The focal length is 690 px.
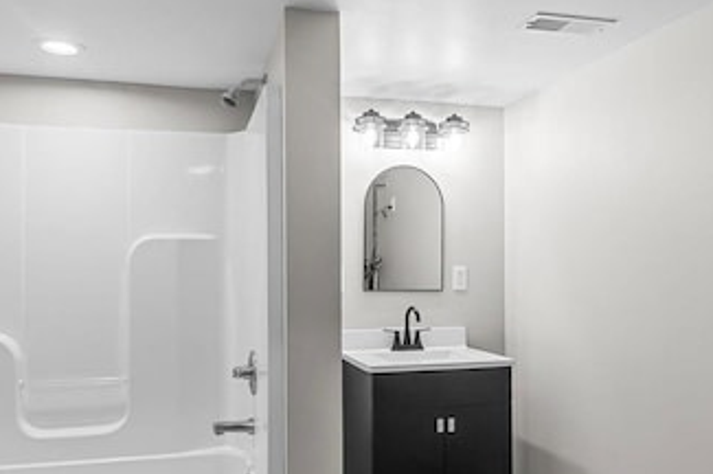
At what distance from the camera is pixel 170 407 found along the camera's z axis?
335 centimetres

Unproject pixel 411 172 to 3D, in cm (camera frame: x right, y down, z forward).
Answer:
(29, -34, 371)

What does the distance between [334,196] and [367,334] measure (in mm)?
1374

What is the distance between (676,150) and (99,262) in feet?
8.29

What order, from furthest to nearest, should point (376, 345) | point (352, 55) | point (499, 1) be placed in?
point (376, 345)
point (352, 55)
point (499, 1)

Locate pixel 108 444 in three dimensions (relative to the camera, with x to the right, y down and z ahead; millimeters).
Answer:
(-1184, 991, 3254)

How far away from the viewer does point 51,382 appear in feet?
10.5

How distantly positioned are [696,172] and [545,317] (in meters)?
1.21

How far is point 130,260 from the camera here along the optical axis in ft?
10.9

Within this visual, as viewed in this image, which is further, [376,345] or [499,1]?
[376,345]

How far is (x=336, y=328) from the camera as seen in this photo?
95.6 inches

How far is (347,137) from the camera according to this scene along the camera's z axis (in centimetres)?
365

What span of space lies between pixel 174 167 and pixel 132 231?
1.21 ft

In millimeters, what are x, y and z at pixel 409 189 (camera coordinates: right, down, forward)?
(277, -245, 3709)

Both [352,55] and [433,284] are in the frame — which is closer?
[352,55]

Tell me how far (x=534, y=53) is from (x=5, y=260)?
2520 millimetres

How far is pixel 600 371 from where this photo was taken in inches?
117

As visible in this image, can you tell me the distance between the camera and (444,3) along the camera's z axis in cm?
237

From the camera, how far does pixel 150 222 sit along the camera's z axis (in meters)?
3.36

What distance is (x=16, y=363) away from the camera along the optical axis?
317 cm

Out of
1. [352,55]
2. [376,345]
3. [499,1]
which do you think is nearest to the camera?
[499,1]

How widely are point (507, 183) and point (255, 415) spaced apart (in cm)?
196

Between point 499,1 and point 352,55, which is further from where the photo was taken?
point 352,55
